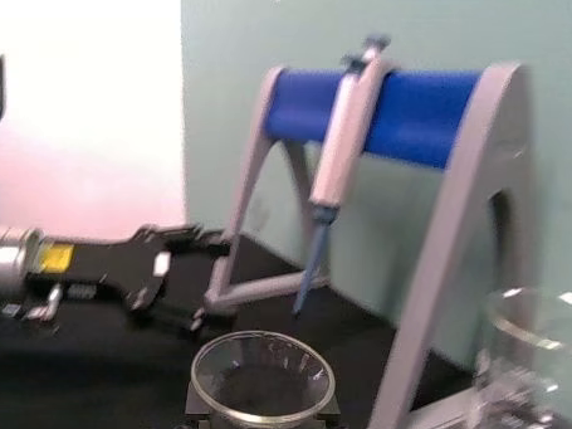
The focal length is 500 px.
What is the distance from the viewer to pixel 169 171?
1.09 metres

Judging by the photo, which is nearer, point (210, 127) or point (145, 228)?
point (145, 228)

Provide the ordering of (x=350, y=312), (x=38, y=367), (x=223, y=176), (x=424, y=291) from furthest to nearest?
(x=223, y=176)
(x=350, y=312)
(x=38, y=367)
(x=424, y=291)

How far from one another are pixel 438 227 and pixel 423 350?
3.34 inches

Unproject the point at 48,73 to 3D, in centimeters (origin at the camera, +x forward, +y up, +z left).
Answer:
(93.3, 27.5, 46.2)

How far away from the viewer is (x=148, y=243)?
0.37 meters

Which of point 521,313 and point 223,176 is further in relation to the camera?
point 223,176

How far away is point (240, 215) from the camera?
0.58m

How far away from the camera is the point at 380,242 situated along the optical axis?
57.7cm

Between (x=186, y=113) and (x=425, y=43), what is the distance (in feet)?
2.19

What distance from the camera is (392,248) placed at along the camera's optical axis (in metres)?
0.56

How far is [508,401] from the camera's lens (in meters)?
0.32

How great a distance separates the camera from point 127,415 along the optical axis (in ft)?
1.24

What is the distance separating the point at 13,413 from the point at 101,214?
2.387 ft

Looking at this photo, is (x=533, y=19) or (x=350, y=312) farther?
(x=350, y=312)

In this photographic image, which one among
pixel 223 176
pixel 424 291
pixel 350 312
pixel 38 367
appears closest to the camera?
pixel 424 291

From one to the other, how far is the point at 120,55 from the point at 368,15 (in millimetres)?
610

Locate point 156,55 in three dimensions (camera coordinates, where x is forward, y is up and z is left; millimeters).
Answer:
(1013, 326, 267)

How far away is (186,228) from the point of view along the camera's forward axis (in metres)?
0.40

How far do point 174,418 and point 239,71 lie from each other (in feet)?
1.97

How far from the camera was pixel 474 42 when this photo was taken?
448mm

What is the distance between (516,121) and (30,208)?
94.5cm

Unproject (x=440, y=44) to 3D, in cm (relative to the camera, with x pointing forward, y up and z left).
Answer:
(47.9, 15.6, -14.1)
